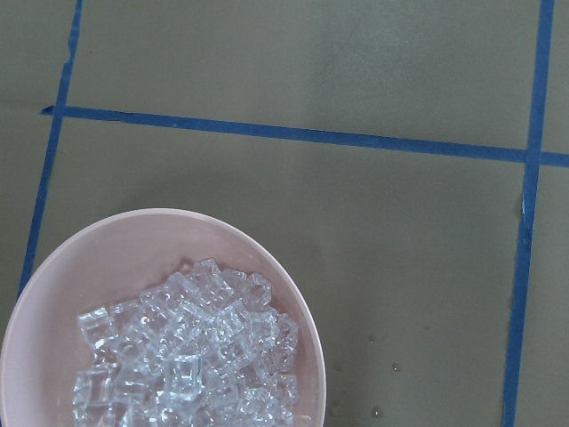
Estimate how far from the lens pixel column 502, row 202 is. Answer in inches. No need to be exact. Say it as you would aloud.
twelve inches
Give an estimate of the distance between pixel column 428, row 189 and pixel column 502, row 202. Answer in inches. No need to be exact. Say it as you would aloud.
two inches
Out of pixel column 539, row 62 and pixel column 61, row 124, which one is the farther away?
pixel column 61, row 124
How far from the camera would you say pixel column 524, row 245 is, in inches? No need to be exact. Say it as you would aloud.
twelve inches
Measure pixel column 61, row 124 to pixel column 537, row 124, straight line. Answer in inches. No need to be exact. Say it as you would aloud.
sixteen inches
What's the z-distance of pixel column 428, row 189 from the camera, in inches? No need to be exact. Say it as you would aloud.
thirteen inches
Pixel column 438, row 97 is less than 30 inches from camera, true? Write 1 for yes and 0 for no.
1
